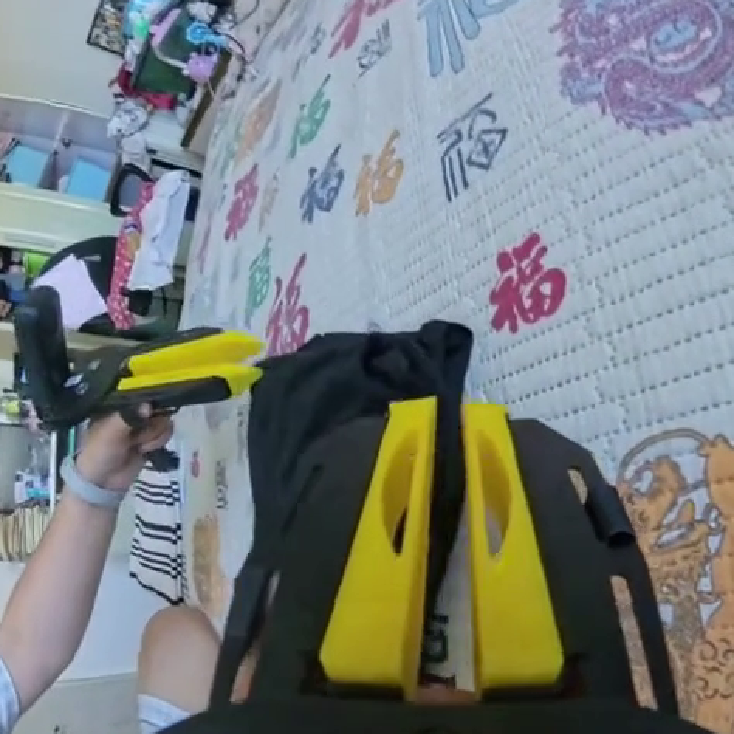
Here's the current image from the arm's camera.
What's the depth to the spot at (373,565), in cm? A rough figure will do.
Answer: Estimated at 7 cm.
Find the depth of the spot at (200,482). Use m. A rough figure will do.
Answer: Close to 0.64 m.
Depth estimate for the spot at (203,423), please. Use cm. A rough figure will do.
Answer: 65 cm from the camera.
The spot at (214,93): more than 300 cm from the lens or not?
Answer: no
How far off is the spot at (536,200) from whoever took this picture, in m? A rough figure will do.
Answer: Somewhere near 0.19 m.
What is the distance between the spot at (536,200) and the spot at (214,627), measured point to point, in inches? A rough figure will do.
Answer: It comes to 27 in.
